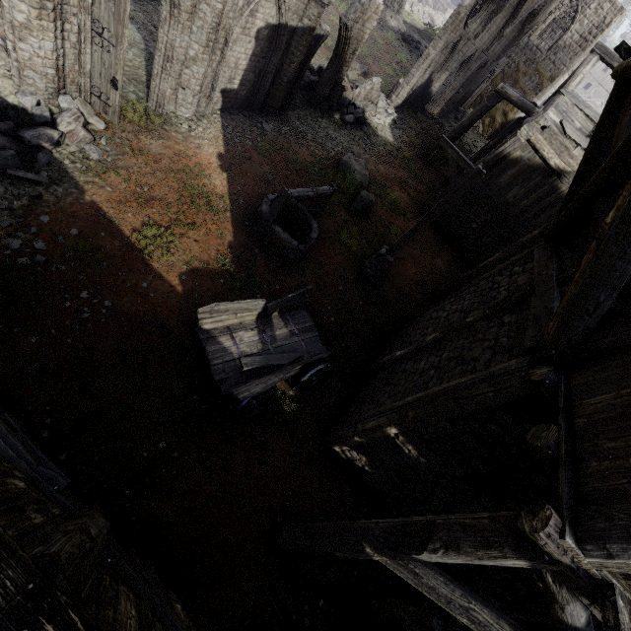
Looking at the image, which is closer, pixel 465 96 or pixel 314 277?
pixel 314 277

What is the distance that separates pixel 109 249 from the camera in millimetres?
7297

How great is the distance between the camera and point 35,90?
7441 mm

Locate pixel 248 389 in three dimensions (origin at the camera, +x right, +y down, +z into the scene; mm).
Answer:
(-1271, 1421, 6023)

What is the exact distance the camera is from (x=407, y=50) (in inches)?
1237

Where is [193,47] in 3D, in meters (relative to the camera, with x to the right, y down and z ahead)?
(-3.50, -7.70, 9.07)

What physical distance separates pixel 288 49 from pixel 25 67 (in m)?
8.12

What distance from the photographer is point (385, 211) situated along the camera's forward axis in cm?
1424

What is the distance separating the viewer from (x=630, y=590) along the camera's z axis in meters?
2.51

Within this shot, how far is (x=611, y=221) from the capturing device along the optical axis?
10.9 ft

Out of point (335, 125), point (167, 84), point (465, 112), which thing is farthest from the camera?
point (465, 112)

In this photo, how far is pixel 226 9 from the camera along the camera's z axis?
352 inches

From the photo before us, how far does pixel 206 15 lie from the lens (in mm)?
8516

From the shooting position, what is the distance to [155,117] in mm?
9688

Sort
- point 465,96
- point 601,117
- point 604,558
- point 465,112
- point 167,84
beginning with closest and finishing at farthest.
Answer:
point 604,558 < point 601,117 < point 167,84 < point 465,96 < point 465,112

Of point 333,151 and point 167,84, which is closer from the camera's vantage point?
point 167,84

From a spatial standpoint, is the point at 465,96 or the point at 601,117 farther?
the point at 465,96

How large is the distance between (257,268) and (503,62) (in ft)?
107

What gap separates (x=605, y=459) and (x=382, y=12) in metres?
45.1

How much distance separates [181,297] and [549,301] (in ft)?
24.7

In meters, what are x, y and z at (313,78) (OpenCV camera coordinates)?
(-0.12, -11.60, 15.44)

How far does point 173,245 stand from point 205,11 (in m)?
6.37

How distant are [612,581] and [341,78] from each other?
1807 centimetres
